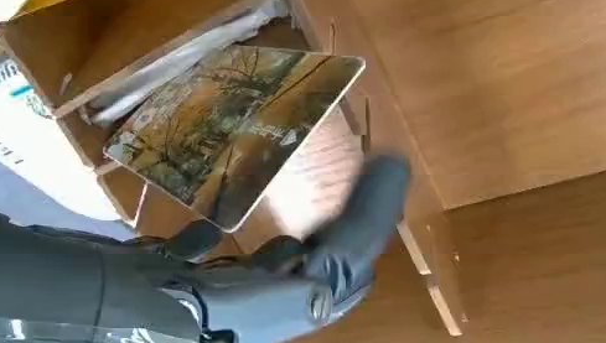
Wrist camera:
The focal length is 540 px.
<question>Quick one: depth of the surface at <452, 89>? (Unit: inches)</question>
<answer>7.9 in</answer>
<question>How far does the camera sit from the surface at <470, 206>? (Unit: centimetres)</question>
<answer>23.1 cm</answer>
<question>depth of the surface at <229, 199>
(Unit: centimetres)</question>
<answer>12.4 cm</answer>
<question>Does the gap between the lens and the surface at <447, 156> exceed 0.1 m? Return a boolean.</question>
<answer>true</answer>
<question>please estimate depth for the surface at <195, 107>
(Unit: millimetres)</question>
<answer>161 mm</answer>
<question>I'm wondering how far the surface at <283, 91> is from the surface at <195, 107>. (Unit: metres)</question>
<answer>0.034 m</answer>
